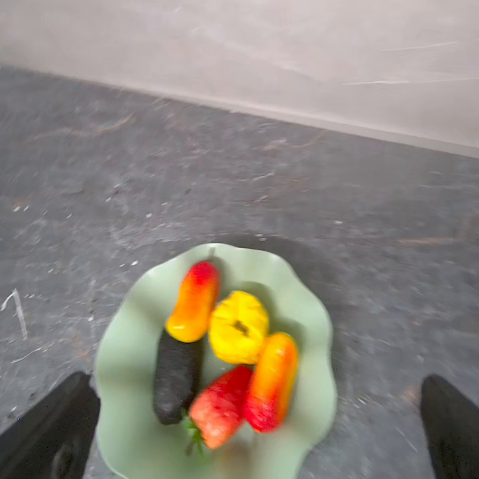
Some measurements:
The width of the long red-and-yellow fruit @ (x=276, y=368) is 40mm.
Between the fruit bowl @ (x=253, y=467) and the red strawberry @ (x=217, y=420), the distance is 50mm.
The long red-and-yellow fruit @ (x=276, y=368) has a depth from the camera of 312mm.
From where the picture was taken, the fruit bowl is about 300mm away.
